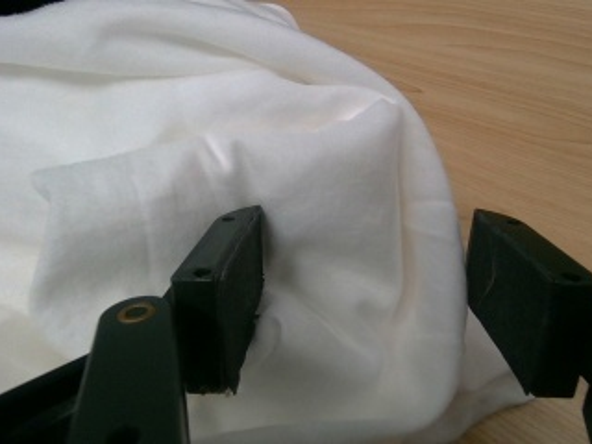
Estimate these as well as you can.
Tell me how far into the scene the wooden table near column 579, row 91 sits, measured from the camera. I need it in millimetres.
194 mm.
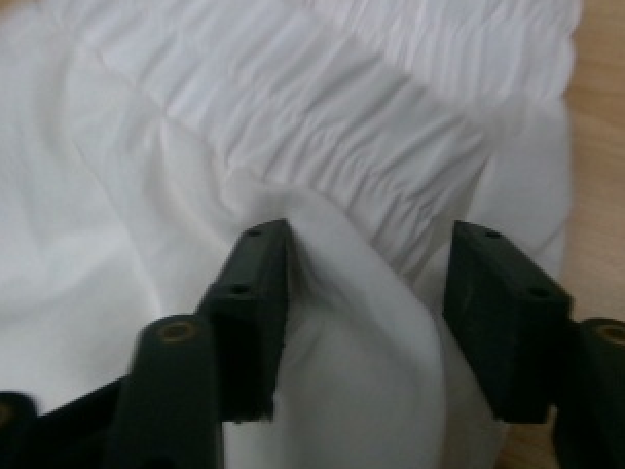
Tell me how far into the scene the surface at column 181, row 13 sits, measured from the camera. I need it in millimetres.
170 mm.
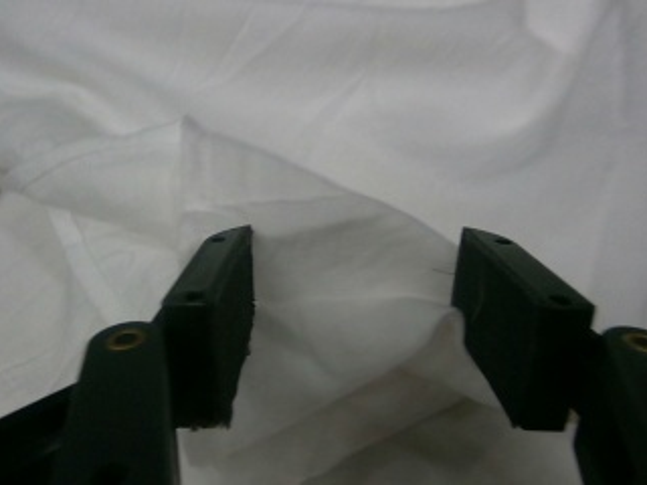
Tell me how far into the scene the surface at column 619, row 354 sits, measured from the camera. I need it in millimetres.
65 mm.
